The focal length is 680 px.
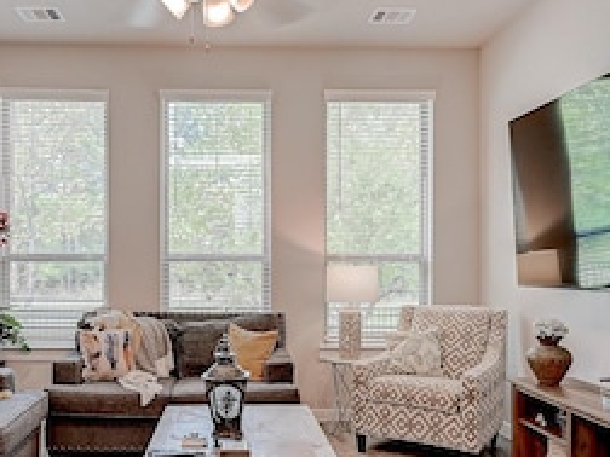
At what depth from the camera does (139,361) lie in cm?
459

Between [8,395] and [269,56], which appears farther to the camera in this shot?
[269,56]

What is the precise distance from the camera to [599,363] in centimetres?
399

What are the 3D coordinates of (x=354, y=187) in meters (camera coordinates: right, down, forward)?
(0.36, -0.32, 5.57)

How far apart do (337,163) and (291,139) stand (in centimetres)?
42

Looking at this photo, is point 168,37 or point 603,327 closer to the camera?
point 603,327

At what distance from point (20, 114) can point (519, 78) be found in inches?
146

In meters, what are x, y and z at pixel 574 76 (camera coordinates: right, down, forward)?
(1.52, -0.87, 4.21)

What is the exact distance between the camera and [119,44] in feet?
17.3

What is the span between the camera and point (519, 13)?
494 cm

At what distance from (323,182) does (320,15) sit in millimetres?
1320

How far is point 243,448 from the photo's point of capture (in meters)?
2.70

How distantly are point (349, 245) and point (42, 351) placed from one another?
2555 millimetres

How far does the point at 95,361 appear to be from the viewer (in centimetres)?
437

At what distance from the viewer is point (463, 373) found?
4.65 metres

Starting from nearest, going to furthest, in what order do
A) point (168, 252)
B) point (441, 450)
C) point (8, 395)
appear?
point (8, 395)
point (441, 450)
point (168, 252)

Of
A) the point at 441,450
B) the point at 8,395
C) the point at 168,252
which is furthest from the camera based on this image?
the point at 168,252

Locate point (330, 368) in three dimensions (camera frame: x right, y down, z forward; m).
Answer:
(0.17, 1.12, 5.42)

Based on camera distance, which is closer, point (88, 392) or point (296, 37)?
point (88, 392)

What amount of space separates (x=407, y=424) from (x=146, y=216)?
2488mm

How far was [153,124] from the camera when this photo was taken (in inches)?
209

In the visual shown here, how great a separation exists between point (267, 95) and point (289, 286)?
1.52 meters

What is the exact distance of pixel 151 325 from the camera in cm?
475
